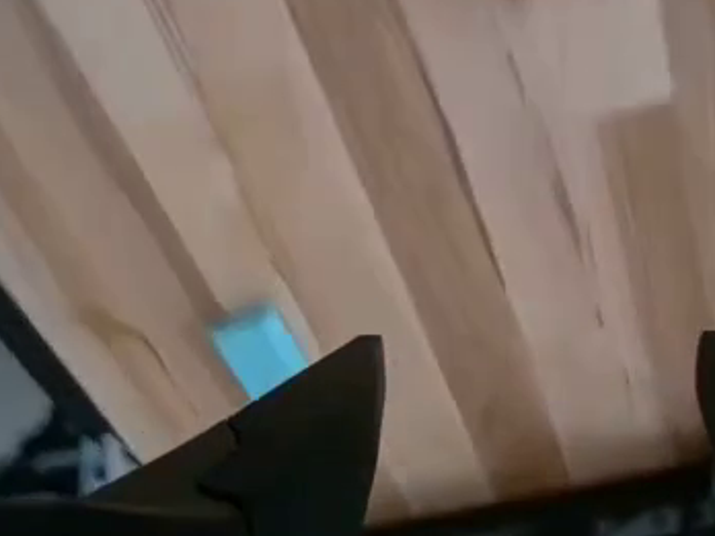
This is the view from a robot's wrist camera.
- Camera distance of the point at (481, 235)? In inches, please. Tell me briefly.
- The range from the camera to the point at (481, 235) is 11.5in.
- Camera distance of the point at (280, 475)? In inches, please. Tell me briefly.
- The range from the camera to the point at (280, 475) is 2.7in.
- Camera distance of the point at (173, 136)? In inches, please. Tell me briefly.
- The range from the camera to the point at (173, 136) is 11.5in.
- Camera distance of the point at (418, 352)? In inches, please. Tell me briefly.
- The range from the camera to the point at (418, 352) is 13.0in.
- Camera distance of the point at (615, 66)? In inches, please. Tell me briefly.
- The range from the camera to the point at (615, 66) is 9.5in.
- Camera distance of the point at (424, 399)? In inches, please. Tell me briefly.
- The range from the camera to the point at (424, 399) is 13.6in.
